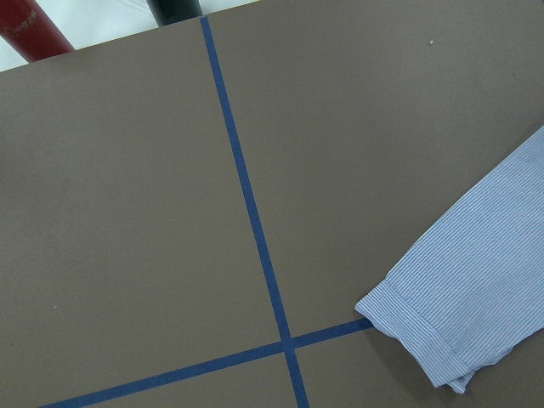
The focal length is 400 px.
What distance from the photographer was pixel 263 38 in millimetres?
479

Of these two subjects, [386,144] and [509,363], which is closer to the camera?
[509,363]

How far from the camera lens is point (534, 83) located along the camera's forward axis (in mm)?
436

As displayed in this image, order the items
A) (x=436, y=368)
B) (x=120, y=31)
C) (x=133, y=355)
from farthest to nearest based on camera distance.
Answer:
(x=120, y=31), (x=133, y=355), (x=436, y=368)

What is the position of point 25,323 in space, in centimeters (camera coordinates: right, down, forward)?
(-25.1, 11.9, 40.0)

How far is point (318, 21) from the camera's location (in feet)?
1.575

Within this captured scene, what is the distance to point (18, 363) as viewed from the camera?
0.389m

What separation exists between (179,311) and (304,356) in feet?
0.425

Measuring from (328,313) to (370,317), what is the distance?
39 millimetres

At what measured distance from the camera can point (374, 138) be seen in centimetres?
43.1

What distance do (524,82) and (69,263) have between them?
1.747 ft

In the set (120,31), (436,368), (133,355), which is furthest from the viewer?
(120,31)

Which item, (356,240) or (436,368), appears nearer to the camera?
(436,368)

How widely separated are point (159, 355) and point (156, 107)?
27.3 centimetres

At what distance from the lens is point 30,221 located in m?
0.432

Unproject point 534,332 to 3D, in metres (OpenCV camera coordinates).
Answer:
(0.241, 0.116, 0.362)

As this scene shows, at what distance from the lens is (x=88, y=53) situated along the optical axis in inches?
19.37

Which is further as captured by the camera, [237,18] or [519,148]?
[237,18]

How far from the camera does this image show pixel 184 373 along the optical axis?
376mm

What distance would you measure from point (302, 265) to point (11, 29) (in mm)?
465

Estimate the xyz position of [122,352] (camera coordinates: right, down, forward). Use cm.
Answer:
(-14.6, 14.3, 38.6)

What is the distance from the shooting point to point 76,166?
44.8 cm

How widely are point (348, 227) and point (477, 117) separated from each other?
0.189 m
